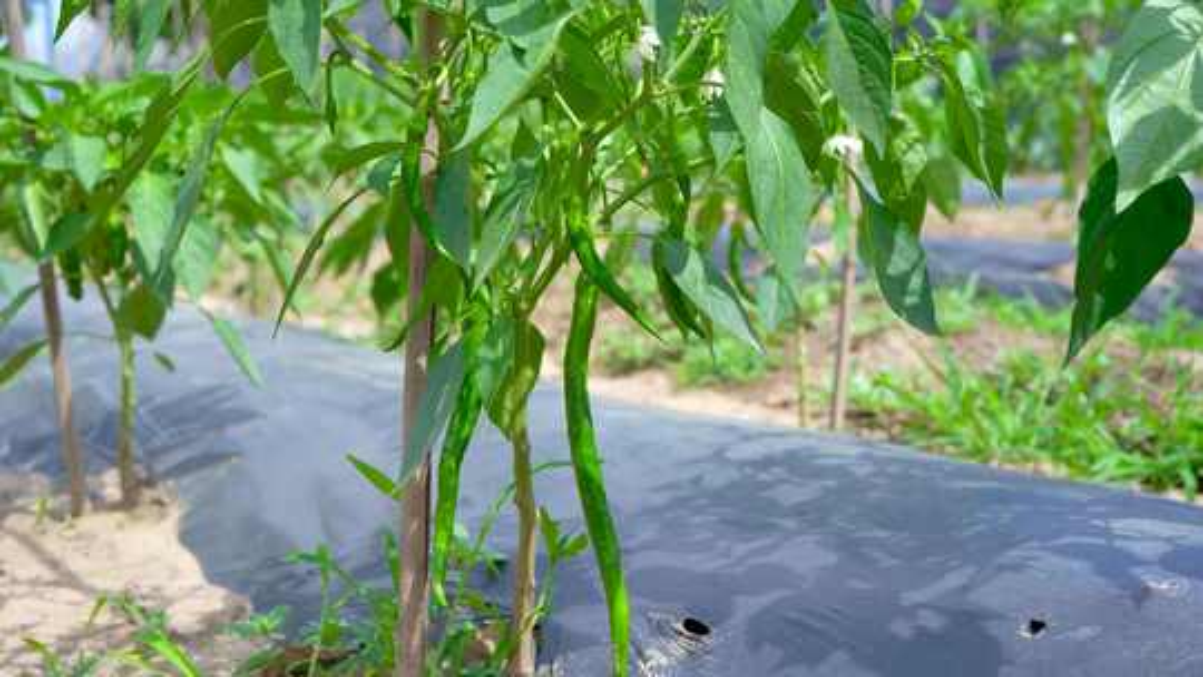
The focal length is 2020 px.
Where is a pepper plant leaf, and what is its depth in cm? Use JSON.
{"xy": [188, 201], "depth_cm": 93.9}
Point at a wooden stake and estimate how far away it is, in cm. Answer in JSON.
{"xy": [843, 321], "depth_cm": 189.5}
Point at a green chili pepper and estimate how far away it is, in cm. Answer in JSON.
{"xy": [453, 468], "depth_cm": 95.4}
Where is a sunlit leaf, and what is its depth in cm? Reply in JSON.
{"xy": [1123, 248], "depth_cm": 88.9}
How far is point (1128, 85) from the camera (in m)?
0.815
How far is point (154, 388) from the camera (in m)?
1.996
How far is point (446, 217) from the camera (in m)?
0.900
